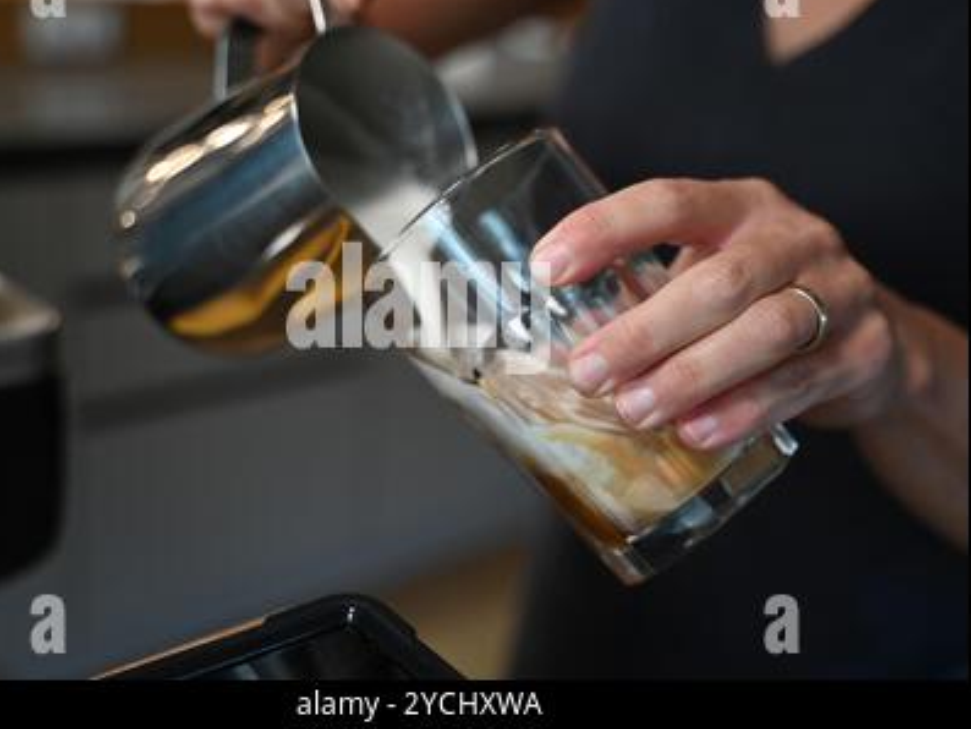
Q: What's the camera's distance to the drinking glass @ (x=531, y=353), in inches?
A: 20.2 inches
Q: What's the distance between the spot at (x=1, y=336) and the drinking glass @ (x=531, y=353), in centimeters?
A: 23.9 centimeters
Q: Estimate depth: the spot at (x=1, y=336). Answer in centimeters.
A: 67.7 centimeters
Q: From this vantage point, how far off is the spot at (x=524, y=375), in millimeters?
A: 513 millimeters
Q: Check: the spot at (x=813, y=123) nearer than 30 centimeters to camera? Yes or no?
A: No
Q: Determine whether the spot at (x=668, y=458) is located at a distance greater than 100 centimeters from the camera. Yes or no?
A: No
